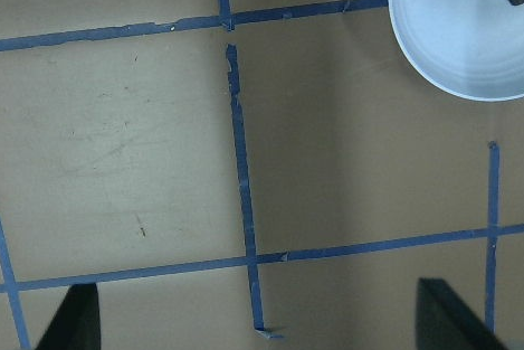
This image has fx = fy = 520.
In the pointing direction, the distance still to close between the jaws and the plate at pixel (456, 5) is 30.6 centimetres.
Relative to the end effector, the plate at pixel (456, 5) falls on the right.
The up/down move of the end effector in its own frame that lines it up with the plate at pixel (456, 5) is 11.3 centimetres up.
